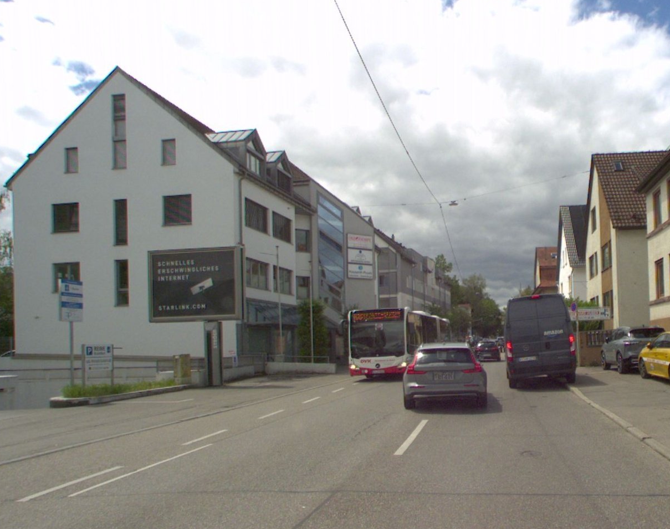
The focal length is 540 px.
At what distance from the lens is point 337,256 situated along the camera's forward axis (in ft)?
146

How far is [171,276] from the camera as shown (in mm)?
23297

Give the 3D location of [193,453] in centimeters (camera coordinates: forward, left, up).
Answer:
(834, 201, -277)

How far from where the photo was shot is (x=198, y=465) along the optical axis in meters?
7.34

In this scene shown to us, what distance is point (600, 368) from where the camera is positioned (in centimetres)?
1963

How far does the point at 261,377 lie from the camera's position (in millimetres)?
26106

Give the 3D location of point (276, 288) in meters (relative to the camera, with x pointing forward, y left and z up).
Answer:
(34.37, 3.23, -1.53)

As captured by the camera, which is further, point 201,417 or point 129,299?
point 129,299

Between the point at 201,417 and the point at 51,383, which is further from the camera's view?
the point at 51,383

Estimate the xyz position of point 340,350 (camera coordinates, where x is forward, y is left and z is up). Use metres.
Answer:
(38.62, -0.57, -6.05)

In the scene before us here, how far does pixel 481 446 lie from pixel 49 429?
9243 mm

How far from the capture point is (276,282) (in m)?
34.3

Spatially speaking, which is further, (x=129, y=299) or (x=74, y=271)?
(x=74, y=271)

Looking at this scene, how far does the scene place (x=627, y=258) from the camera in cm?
2651

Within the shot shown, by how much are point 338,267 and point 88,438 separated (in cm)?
2956

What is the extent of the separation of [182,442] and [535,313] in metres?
9.94

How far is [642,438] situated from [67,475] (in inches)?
303

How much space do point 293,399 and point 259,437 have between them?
6832 millimetres

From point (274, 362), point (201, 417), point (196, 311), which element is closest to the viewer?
point (201, 417)

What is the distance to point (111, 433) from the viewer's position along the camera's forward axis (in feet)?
36.8

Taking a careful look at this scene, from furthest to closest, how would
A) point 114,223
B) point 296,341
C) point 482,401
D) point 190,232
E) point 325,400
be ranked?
point 296,341 → point 114,223 → point 190,232 → point 325,400 → point 482,401

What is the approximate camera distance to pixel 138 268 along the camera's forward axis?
31854 millimetres

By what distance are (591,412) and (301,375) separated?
695 inches
